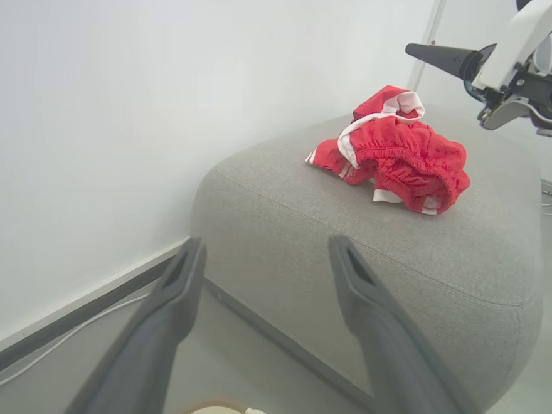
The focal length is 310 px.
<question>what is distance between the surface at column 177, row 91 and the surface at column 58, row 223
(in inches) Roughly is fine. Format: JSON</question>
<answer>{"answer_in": 12}</answer>
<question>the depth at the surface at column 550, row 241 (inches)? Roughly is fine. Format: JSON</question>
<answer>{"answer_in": 41}</answer>
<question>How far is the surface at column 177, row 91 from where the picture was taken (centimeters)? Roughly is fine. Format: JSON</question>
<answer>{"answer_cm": 55}</answer>
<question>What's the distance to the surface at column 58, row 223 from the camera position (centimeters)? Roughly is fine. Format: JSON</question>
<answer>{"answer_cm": 49}</answer>
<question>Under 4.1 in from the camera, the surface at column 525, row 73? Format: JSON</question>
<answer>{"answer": false}</answer>
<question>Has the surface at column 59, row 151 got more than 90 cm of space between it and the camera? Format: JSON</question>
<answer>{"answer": false}</answer>
